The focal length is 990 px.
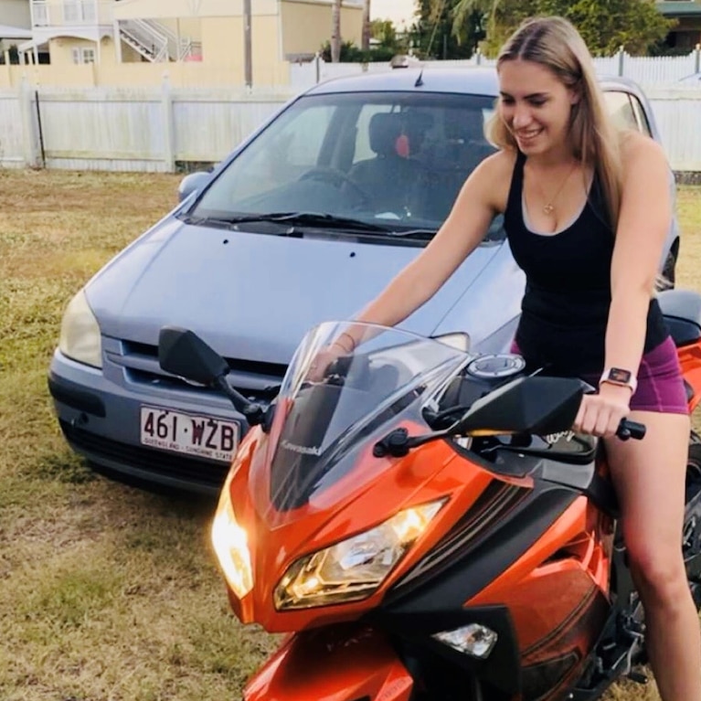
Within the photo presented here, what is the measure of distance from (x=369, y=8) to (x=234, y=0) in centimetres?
563

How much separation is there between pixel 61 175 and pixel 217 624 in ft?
44.7

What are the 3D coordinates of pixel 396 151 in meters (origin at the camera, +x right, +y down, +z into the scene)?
(0.21, -0.92, 4.56)

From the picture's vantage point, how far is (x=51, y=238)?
407 inches

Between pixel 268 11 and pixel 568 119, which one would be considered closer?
pixel 568 119

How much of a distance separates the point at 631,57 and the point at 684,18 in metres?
14.0

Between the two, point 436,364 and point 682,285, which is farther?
point 682,285

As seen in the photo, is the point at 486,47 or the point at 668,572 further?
the point at 486,47

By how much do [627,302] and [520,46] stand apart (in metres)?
0.62

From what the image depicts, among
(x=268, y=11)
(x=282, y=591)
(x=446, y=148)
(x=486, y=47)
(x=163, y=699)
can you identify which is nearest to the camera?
(x=282, y=591)

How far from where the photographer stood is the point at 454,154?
14.6 ft

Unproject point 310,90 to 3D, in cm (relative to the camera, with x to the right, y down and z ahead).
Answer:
(-21, -136, 520)

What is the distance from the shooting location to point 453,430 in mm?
1779

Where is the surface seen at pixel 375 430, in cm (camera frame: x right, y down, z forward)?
(5, 16, 192)

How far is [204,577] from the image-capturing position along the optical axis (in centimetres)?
359

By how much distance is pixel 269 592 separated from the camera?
1.81 metres

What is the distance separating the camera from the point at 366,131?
4.78 metres

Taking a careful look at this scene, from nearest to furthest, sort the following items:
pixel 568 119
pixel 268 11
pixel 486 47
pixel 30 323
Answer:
pixel 568 119 < pixel 30 323 < pixel 486 47 < pixel 268 11

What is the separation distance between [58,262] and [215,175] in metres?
4.68

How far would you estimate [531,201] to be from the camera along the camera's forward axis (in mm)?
2372

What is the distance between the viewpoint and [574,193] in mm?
2297

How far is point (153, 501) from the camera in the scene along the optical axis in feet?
13.7

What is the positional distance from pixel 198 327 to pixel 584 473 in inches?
70.6
